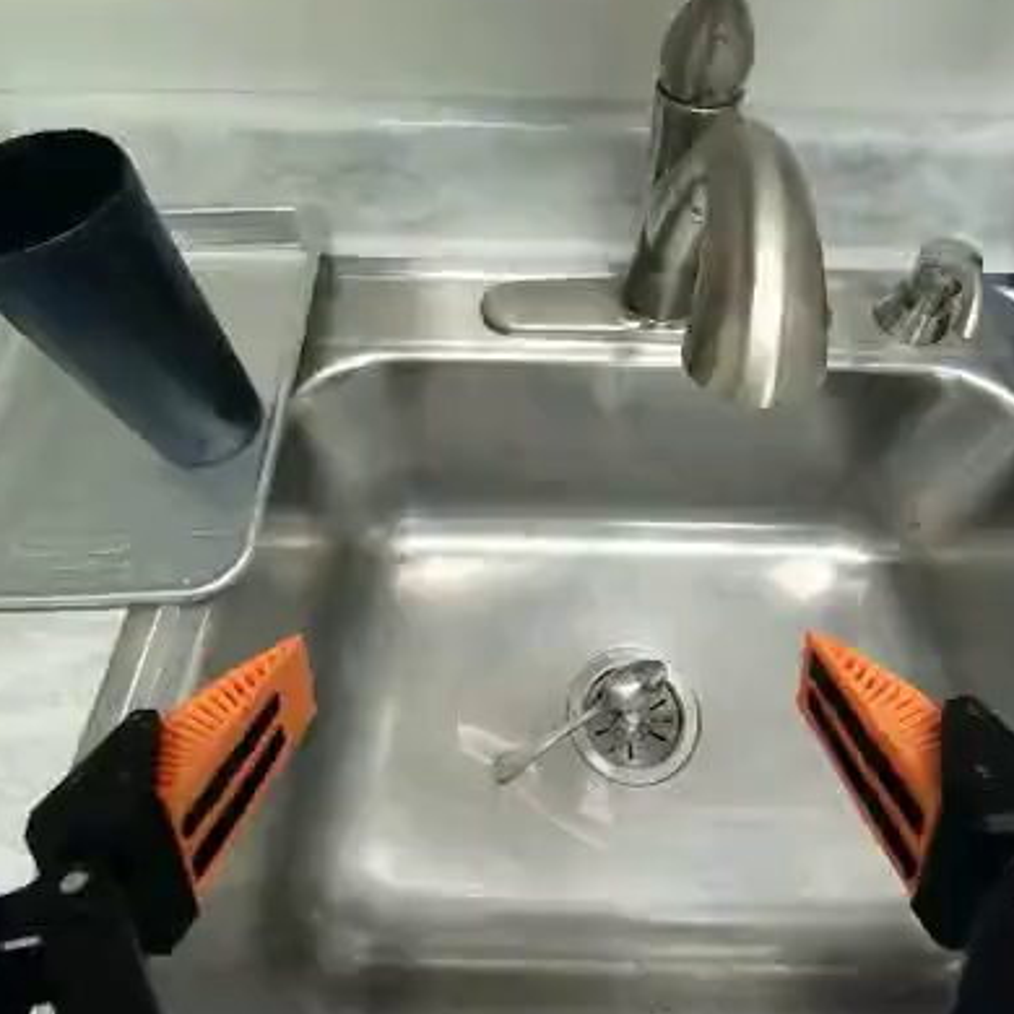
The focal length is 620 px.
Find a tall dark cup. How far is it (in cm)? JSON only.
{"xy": [113, 308], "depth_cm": 27.0}
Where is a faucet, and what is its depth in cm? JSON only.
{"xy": [750, 276], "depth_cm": 20.3}
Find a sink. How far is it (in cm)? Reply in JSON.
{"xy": [474, 885], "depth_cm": 45.0}
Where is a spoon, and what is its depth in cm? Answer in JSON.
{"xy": [591, 718], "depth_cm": 50.1}
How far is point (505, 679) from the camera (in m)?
0.513
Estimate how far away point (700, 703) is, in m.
0.505
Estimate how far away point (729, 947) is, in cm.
42.2
